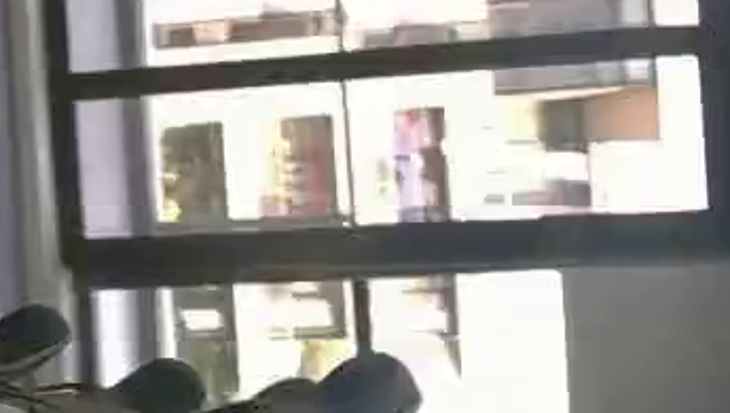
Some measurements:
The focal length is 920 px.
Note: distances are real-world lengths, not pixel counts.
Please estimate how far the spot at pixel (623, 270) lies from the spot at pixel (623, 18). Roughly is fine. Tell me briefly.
Estimated: 2 ft.
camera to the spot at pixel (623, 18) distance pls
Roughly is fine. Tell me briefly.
About 8 ft.
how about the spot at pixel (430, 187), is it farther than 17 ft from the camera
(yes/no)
No
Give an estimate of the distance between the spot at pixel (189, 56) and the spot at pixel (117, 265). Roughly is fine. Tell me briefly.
It's about 2 ft.
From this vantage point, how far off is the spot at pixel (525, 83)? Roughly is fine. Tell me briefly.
It's roughly 8 ft from the lens.
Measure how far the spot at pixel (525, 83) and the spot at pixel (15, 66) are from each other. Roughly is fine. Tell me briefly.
roughly 4 ft
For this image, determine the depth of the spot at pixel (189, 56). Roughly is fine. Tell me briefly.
8 ft.
